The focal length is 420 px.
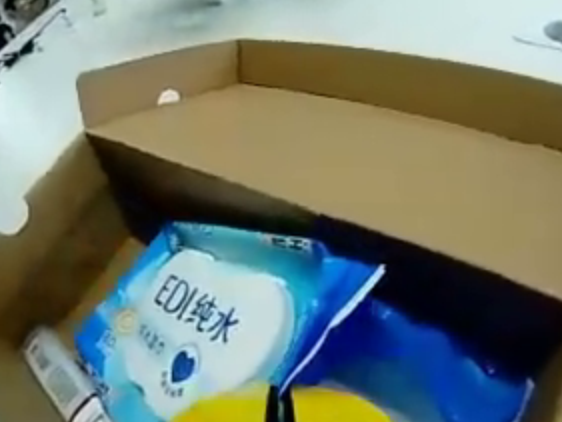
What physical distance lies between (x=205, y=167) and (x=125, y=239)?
0.484 feet

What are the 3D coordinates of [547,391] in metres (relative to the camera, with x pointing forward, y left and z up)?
(0.099, -0.079, -0.054)

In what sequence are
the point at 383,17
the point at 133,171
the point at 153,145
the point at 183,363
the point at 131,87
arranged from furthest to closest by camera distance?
the point at 383,17, the point at 131,87, the point at 133,171, the point at 153,145, the point at 183,363

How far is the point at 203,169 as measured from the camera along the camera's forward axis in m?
0.187

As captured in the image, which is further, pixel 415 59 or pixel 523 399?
pixel 415 59

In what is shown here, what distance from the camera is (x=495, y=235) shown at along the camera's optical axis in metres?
0.131

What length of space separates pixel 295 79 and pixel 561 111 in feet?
0.647

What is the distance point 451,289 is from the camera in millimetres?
129

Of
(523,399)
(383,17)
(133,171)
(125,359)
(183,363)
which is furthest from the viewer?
(383,17)

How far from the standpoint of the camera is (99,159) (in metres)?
0.267

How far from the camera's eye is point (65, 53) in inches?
29.61

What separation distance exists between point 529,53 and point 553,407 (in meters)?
0.311

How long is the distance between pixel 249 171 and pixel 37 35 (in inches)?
41.46

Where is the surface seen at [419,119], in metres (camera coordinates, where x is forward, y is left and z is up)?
(0.255, -0.088, 0.059)

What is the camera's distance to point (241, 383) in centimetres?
13.3

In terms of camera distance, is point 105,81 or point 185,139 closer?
point 185,139

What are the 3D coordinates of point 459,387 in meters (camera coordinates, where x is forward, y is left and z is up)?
(0.128, -0.062, -0.061)

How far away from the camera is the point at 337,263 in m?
0.140

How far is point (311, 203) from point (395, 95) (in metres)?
0.153

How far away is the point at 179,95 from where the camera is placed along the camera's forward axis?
313 mm

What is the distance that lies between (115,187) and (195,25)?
368 mm

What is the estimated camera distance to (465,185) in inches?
6.65

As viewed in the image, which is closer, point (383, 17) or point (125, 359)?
point (125, 359)
